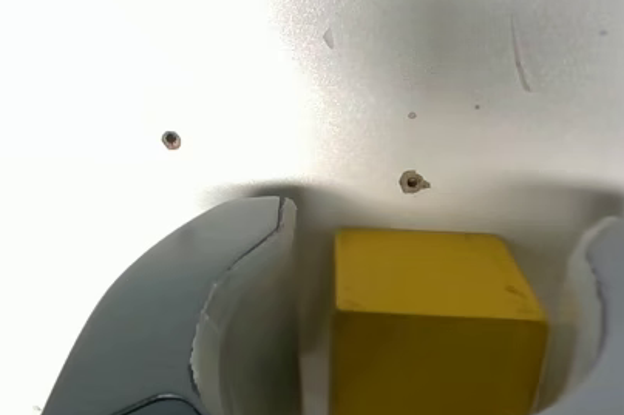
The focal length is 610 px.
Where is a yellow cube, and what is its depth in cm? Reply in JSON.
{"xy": [433, 334], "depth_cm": 11.1}
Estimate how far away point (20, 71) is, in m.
0.137
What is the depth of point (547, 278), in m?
0.149
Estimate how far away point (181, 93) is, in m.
0.137
